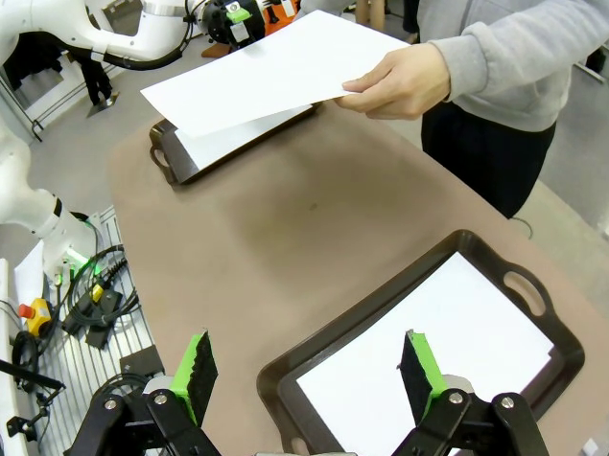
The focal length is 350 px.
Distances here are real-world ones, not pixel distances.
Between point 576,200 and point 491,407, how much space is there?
187.1 centimetres

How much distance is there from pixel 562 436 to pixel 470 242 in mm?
328

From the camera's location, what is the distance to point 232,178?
693 mm

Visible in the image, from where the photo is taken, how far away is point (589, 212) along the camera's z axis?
1326 millimetres

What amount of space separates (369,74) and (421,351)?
0.336 meters

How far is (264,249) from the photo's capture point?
1.900ft

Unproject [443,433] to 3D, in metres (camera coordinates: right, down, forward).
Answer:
(0.037, 0.054, 0.075)

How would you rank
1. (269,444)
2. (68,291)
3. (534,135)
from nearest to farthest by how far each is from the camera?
(269,444) → (534,135) → (68,291)

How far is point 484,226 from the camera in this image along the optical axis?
0.517 metres

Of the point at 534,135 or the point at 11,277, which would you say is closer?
the point at 534,135

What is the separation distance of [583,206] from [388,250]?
1.539 m

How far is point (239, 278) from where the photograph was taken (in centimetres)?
55.7

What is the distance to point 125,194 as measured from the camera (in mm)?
745

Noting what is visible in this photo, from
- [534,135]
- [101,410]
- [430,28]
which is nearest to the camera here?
[101,410]

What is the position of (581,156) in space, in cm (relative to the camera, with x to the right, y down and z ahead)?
(161.2, -42.9, 152.0)

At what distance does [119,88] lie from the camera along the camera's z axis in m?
3.188

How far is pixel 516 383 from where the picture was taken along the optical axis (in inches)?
14.48

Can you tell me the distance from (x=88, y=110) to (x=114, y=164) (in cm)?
312.3

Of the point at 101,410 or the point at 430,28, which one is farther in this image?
the point at 430,28

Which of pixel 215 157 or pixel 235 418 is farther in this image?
pixel 215 157

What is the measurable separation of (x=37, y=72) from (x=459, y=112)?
4.051 m

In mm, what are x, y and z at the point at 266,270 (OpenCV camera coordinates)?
(-62, 69, 556)

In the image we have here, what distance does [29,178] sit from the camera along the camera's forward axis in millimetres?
2690
